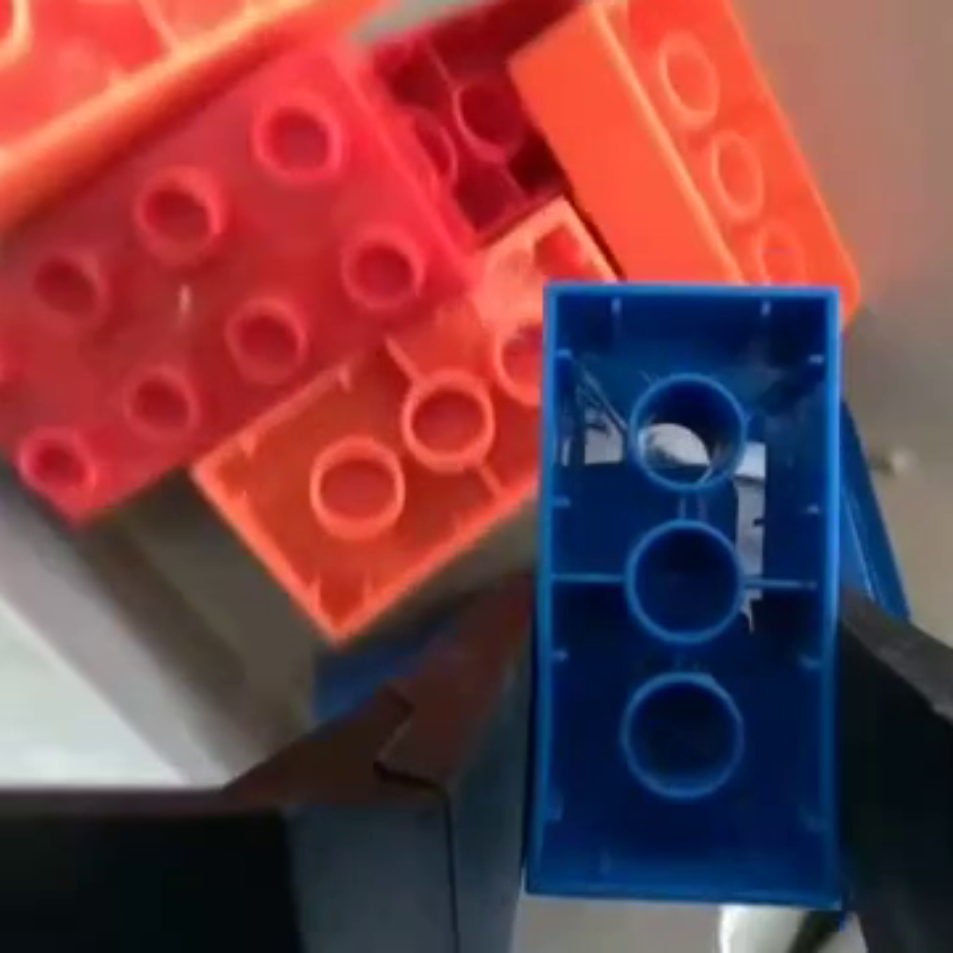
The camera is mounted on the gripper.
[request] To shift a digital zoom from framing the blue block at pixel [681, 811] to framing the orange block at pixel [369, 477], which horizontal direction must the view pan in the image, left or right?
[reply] Left
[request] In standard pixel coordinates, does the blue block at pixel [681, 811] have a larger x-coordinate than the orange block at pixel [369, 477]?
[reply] Yes
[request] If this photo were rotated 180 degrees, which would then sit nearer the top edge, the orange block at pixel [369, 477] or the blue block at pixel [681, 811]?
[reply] The blue block
